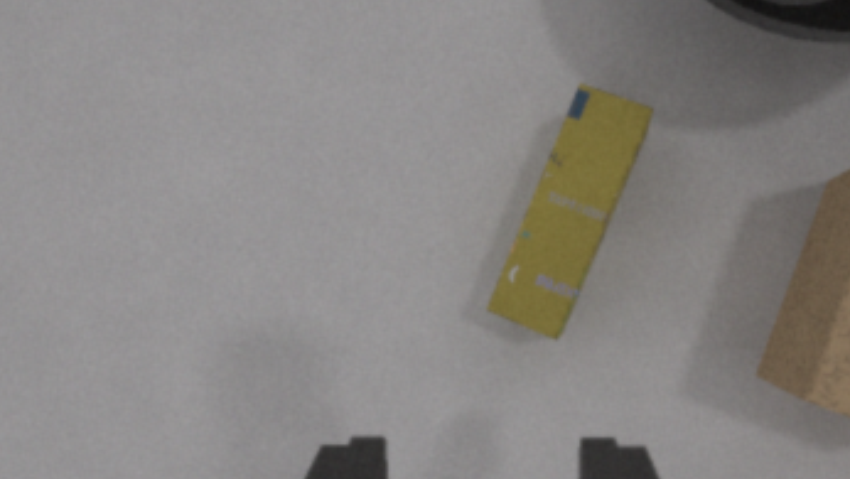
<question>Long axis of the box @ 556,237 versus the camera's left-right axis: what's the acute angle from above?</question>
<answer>67 deg</answer>
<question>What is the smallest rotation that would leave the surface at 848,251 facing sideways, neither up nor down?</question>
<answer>1 deg</answer>
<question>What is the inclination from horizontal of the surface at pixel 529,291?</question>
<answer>0 deg</answer>
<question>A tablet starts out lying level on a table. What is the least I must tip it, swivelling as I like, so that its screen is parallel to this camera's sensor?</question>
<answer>17 deg</answer>
